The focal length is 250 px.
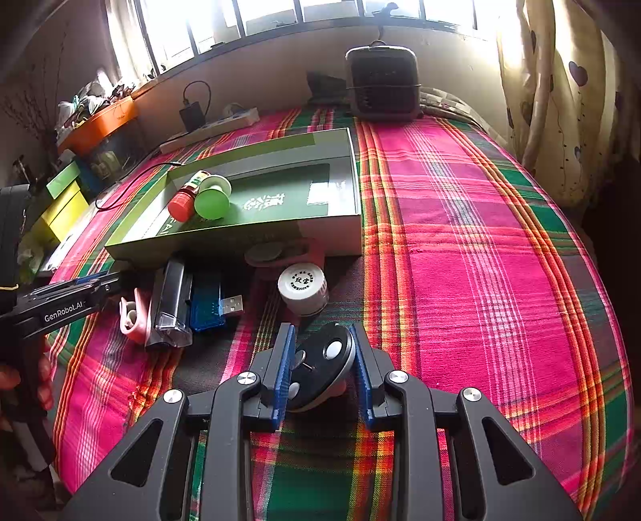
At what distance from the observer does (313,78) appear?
1.428 ft

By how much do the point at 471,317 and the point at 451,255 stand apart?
0.159 feet

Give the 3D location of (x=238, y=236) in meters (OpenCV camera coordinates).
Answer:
(-0.053, -0.022, 0.156)

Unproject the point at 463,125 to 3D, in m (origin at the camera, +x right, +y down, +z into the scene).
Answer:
(0.253, -0.251, 0.323)

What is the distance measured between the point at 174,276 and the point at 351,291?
118mm

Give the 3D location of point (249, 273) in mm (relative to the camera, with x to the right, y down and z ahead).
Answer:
(-49, 3, 171)

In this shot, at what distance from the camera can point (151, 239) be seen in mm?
163

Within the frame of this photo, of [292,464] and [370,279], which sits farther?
[370,279]

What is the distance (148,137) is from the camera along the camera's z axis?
0.55 meters

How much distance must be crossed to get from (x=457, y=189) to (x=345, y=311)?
0.536ft

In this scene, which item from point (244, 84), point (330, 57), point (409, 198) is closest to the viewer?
point (409, 198)

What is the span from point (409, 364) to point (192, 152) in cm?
51.8

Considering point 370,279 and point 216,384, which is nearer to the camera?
point 216,384

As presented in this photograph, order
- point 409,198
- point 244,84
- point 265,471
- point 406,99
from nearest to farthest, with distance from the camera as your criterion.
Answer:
point 265,471 < point 409,198 < point 406,99 < point 244,84

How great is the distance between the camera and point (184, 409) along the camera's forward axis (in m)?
0.06

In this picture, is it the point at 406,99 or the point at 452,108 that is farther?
the point at 452,108

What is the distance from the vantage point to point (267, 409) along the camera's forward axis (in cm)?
6.8

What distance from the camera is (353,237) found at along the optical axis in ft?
0.50

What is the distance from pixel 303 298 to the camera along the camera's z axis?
0.425 feet

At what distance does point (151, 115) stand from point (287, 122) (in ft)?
1.56

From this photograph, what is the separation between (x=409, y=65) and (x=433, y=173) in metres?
0.21

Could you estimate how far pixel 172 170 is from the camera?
10.58 inches

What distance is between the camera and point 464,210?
17.9 cm
